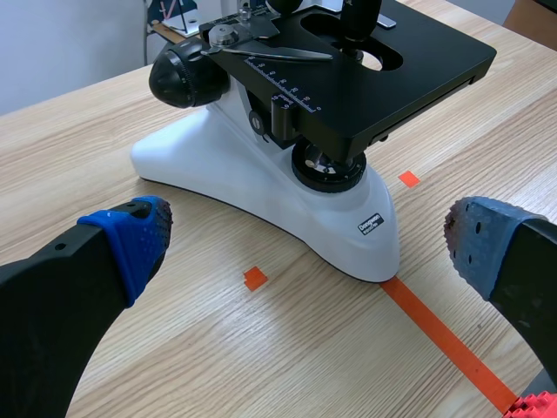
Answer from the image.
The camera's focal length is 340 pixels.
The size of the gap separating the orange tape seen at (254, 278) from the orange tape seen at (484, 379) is 11 centimeters.
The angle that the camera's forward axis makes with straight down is 36°.
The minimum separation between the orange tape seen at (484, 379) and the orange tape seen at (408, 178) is 12 centimeters.
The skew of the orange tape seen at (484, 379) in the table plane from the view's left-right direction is 53°.
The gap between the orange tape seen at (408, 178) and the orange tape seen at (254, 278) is 20 centimeters.
